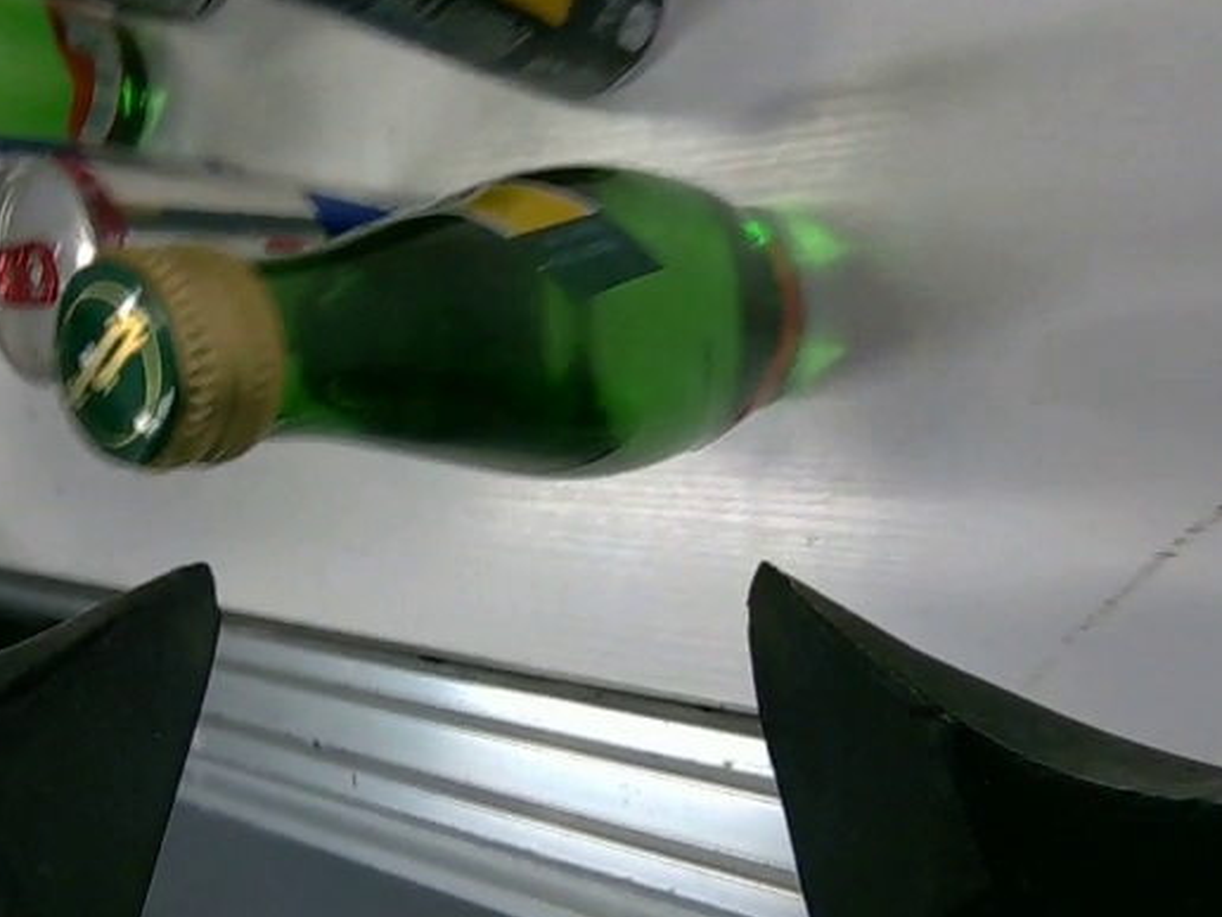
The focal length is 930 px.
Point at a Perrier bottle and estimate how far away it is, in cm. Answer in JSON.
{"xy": [557, 321], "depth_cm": 15.0}
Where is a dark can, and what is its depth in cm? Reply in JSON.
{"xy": [548, 1], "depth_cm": 21.0}
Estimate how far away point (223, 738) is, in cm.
41.7
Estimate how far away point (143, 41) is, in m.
0.361
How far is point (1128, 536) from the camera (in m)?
0.214
